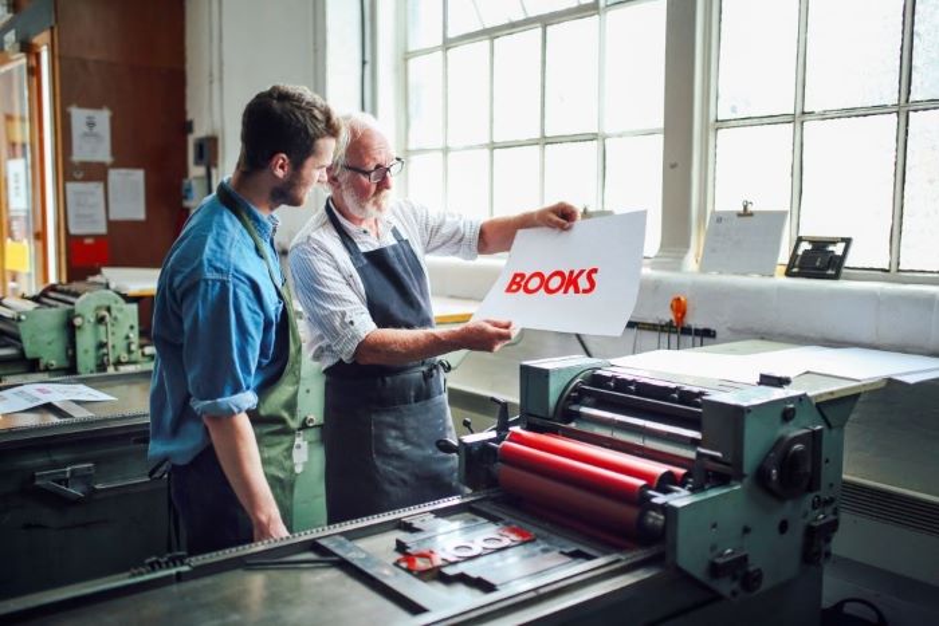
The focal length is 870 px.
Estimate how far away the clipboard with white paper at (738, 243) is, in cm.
276.8
